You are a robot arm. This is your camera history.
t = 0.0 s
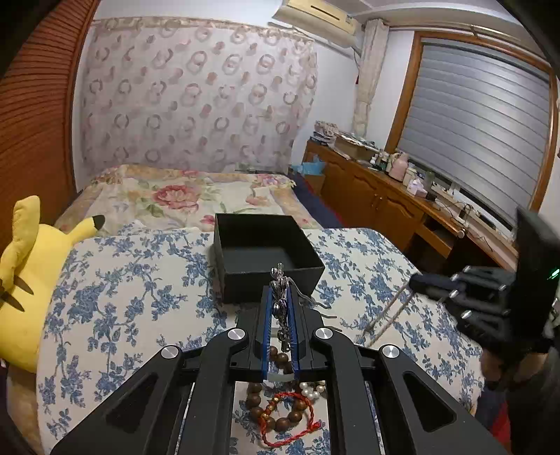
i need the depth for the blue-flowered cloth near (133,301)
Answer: The blue-flowered cloth near (133,301) sits about 21.5 cm away.
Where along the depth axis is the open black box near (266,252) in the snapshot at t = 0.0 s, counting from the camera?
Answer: 35.9 cm from the camera.
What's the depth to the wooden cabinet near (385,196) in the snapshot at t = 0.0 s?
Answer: I'd estimate 143.3 cm.
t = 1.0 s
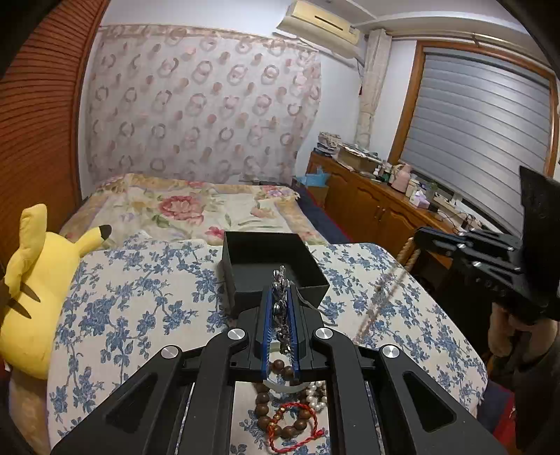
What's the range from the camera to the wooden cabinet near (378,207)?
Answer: About 152.2 cm.
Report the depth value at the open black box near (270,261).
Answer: 38.0 cm.
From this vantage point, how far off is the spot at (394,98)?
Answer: Maybe 162.0 cm.
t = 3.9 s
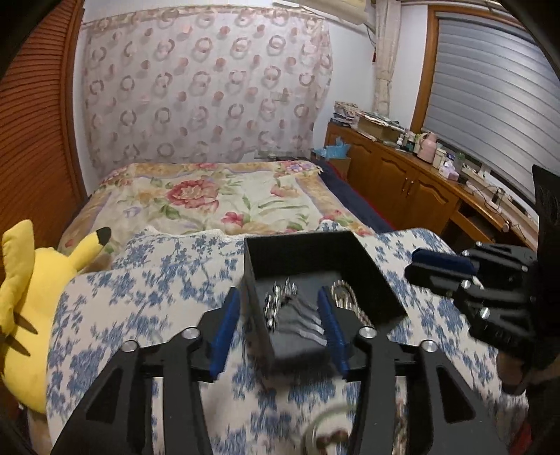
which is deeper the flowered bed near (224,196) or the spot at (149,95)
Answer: I'd go with the spot at (149,95).
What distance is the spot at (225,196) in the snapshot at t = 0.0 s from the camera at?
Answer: 112.9 cm.
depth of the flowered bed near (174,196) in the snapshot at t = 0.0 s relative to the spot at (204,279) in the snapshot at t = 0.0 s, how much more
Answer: 74.1 cm.
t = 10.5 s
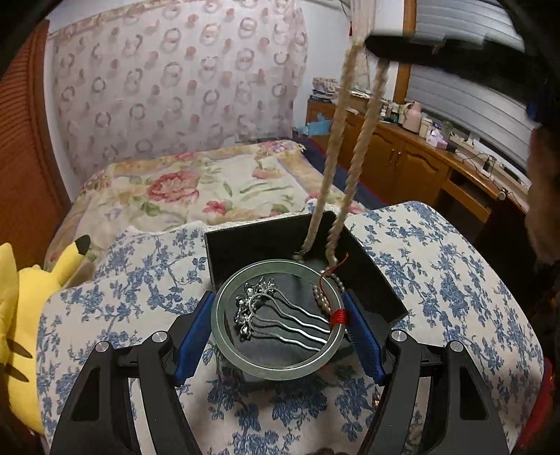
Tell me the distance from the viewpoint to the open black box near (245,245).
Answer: It's roughly 19.8 cm from the lens.
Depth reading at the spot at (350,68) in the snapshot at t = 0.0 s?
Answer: Around 178.8 cm.
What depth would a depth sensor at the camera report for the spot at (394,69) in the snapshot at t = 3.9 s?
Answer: Estimated at 140.8 cm.
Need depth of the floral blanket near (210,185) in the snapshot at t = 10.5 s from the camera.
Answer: It's about 88.7 cm away.
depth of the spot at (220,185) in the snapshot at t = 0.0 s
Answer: Approximately 123.0 cm.
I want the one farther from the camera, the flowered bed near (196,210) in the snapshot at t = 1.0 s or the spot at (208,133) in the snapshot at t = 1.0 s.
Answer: Farther: the spot at (208,133) in the snapshot at t = 1.0 s
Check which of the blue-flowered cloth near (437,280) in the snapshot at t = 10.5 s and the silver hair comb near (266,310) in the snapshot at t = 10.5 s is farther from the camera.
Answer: The blue-flowered cloth is farther.
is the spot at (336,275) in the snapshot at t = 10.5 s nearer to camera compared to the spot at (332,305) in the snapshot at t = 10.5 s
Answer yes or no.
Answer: No.
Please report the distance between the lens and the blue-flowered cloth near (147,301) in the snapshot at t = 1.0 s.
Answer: About 24.6 cm.
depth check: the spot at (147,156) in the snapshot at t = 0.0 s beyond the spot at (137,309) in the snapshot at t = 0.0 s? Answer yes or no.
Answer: Yes.
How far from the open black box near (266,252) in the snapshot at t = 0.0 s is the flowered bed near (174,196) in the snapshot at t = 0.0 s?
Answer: It's about 88.2 cm.
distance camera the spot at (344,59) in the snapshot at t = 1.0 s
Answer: 171.0 cm, roughly.
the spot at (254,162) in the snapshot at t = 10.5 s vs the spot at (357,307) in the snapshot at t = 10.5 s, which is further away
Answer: The spot at (254,162) in the snapshot at t = 10.5 s is the farther one.
